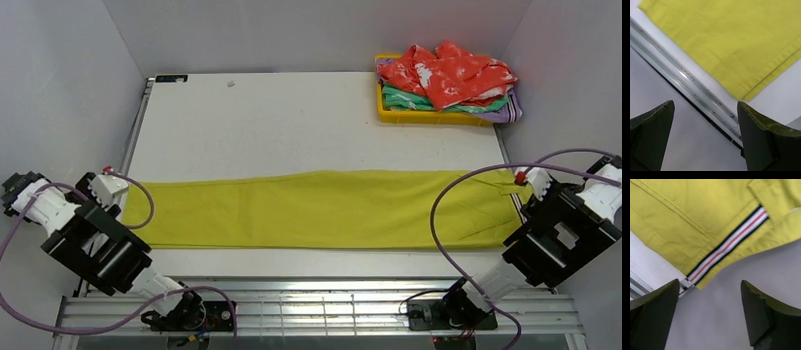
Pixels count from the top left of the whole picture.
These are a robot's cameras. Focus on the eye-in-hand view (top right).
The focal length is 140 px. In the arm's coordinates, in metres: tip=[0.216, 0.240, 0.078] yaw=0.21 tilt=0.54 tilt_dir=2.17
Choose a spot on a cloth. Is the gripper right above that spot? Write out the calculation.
Cloth: at (742, 36)
Spot straight below the gripper: (717, 84)
Error right in the image ≈ 0.031 m
Error up in the image ≈ 0.065 m
Image right, in the arm's axes = (cos(yaw), sin(yaw)) = (cos(0.21), sin(0.21)) = (0.978, 0.208)
Image up, in the arm's axes = (-sin(yaw), cos(yaw)) = (-0.208, 0.978)
Move = error right × image right + error up × image up = 0.031 × (0.978, 0.208) + 0.065 × (-0.208, 0.978) = (0.017, 0.070) m
Goal = tip + move = (0.216, 0.240) + (0.017, 0.070) = (0.233, 0.310) m
Length of the move = √(0.017² + 0.070²) = 0.072 m
Lined up (within 0.02 m)? 0.072 ≥ 0.02, so no
